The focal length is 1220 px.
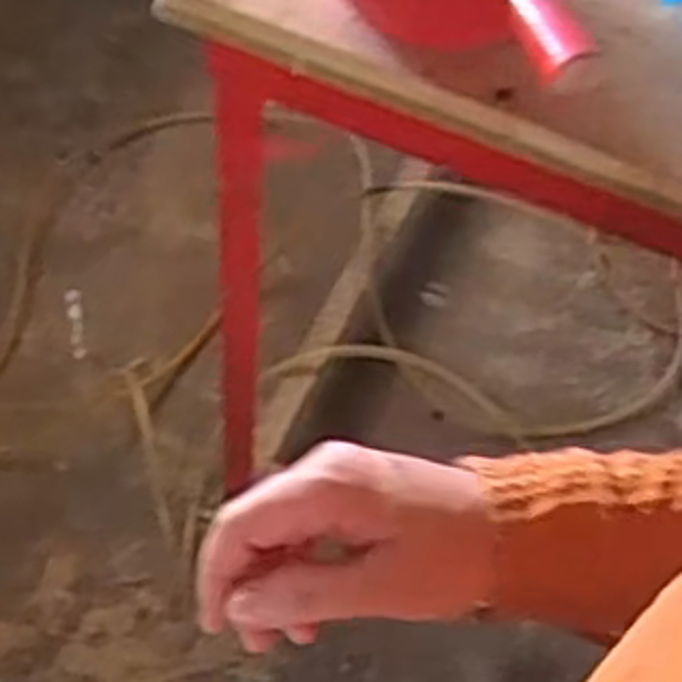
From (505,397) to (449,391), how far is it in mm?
89

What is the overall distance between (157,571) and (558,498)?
1.16 metres

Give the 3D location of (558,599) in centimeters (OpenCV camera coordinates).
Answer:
(8.0, 9.5, 43.7)

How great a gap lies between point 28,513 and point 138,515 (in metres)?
0.14

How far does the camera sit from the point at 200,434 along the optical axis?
5.207 ft

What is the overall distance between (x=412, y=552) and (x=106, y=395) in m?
1.17

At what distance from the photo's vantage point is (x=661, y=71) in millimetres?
833

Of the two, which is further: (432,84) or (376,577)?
(432,84)

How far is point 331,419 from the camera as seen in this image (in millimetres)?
1566

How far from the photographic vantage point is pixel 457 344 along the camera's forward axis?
5.644 ft

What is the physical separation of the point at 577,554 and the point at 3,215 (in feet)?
4.92

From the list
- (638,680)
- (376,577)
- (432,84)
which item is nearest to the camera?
(638,680)

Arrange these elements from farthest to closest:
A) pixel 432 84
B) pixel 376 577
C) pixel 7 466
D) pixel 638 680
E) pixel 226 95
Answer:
1. pixel 7 466
2. pixel 226 95
3. pixel 432 84
4. pixel 376 577
5. pixel 638 680

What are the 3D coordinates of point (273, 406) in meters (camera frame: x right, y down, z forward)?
(-0.087, 0.086, 1.577)

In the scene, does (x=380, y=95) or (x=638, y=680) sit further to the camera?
(x=380, y=95)

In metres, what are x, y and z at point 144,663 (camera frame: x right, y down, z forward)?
(-0.237, 0.389, 1.446)

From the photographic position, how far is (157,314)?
5.678 feet

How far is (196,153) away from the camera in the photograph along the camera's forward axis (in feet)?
6.22

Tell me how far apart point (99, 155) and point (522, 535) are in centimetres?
155.8

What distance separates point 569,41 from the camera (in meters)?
0.70

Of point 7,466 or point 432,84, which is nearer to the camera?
point 432,84

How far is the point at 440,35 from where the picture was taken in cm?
82.8

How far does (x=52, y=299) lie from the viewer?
5.738 feet
